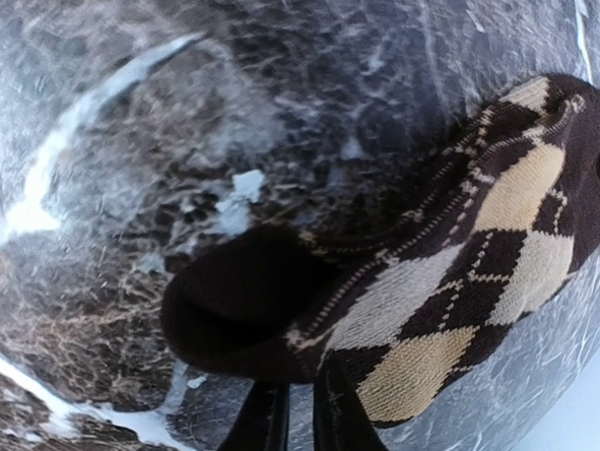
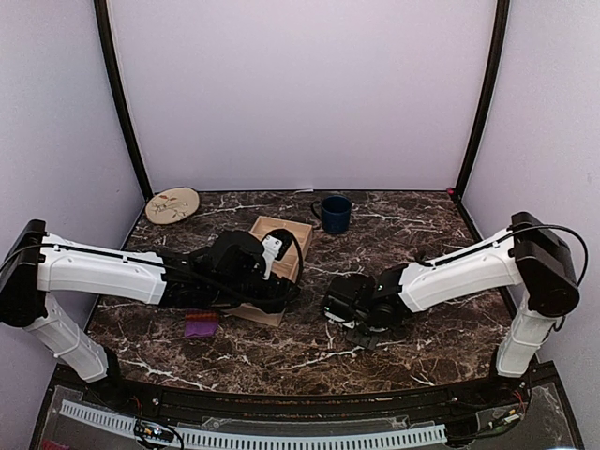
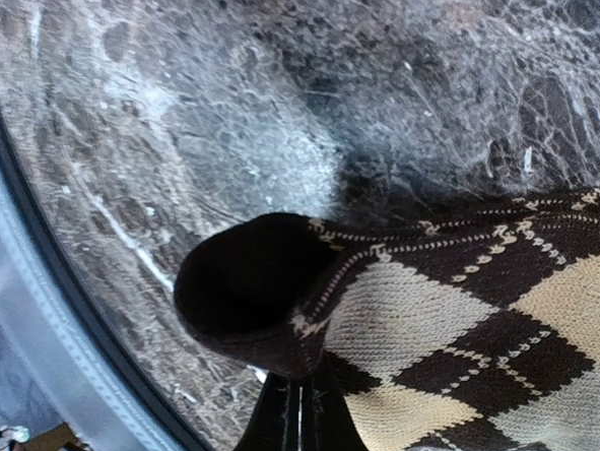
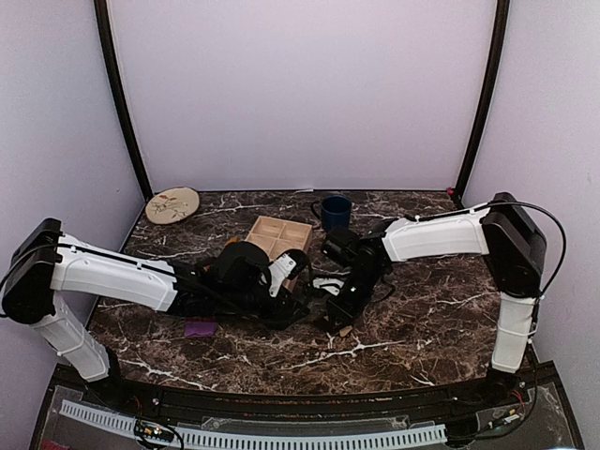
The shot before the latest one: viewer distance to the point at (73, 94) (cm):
12.5
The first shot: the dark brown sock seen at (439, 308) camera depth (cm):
9.2
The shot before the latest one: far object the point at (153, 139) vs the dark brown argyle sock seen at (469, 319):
point at (153, 139)
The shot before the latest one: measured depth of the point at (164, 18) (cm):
9.2
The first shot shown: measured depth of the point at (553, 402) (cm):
31.4
